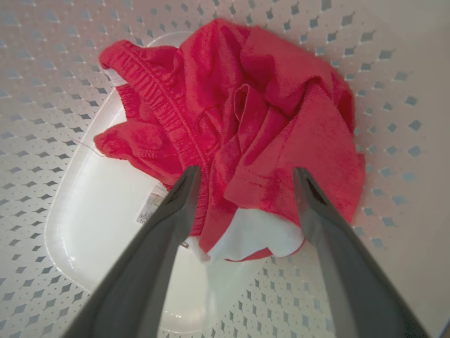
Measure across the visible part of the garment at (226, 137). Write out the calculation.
Real span ≈ 15.9 cm
Opposite edges: (206, 24), (248, 260)
Span in the image = sqrt((248 - 206)^2 + (260 - 24)^2) = 240 px
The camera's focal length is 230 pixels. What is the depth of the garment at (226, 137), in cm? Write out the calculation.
Depth = focal length * real span / span in the image = 230 * 15.9 / 240 = 15.2 cm
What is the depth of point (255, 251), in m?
0.146
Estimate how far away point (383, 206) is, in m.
0.131
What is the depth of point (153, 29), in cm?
17.0
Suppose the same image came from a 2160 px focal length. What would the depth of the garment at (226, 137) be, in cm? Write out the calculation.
Depth = focal length * real span / span in the image = 2160 * 15.9 / 240 = 143.1 cm
